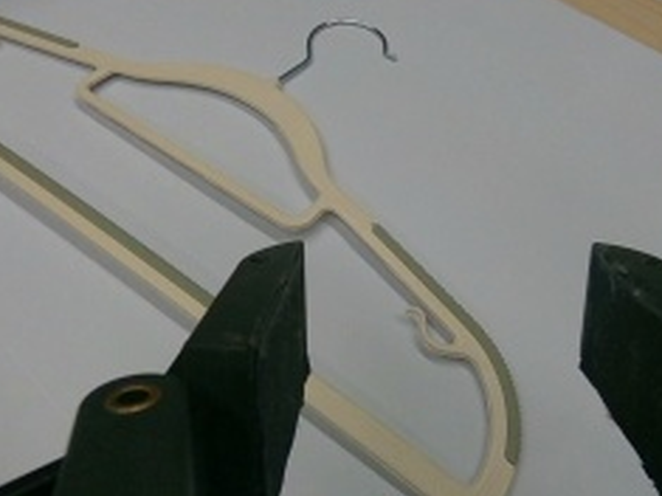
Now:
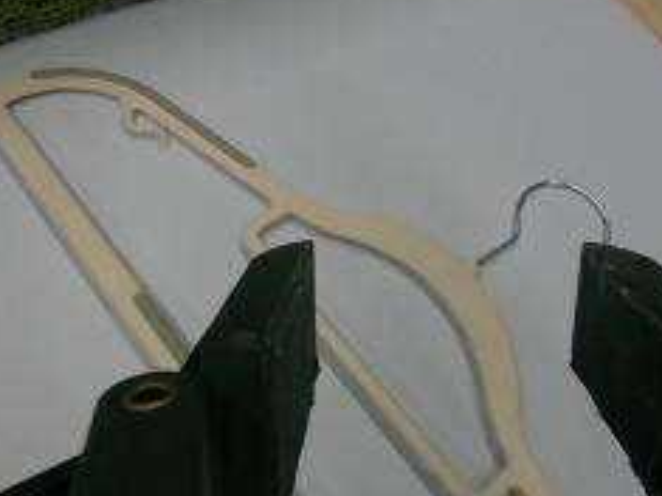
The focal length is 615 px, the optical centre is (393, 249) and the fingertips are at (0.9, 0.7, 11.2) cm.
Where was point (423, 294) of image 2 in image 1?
[240, 110]
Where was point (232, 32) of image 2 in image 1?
out of view
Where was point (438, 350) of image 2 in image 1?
[253, 142]
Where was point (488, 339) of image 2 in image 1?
[296, 125]
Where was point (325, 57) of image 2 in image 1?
out of view
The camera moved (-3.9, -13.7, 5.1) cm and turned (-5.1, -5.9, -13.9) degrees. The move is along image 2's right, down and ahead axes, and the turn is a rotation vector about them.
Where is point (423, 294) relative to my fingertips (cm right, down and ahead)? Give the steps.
In image 1: (240, 110)
Lens distortion: small
Corrected for the turn = (240, 110) rotated by (5.1, 5.9, 13.9) degrees = (347, 29)
Disparity in y = 29 − 294 = -265 px
Pixels from centre = 29 − 249 = -220 px
Depth = (focal length × move down − pixels from centre × move ahead) ÷ disparity = (615 × (-13.7) − (-220) × 5.1) ÷ (-265) = (-8425.5 − (-1122)) ÷ (-265) = -7303.5 ÷ (-265) = 27.6 cm
Right of the camera = (x − centre x) × depth ÷ focal length = (423 − 393) × 27.6 ÷ 615 = 1.3 cm
Down from the camera = (y − centre y) × depth ÷ focal length = (294 − 249) × 27.6 ÷ 615 = 2.0 cm
Offset = (right, down, depth) − fingertips = (1.3, 2.0, 27.6) − (0.9, 0.7, 11.2) = (0.4, 1.3, 16.4) cm
Between the fingers? no
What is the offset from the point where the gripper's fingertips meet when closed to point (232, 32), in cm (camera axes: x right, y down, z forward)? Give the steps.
In image 1: out of view, so can't triangulate
Depth ≈ 32.7 cm
Right of the camera = (x − centre x) × depth ÷ focal length = (232 − 393) × 32.7 ÷ 615 = -8.6 cm
Down from the camera = (y − centre y) × depth ÷ focal length = (32 − 249) × 32.7 ÷ 615 = -11.5 cm
Offset = (right, down, depth) − fingertips = (-8.6, -11.5, 32.7) − (0.9, 0.7, 11.2) = (-9.5, -12.2, 21.5) cm
Between the fingers? no
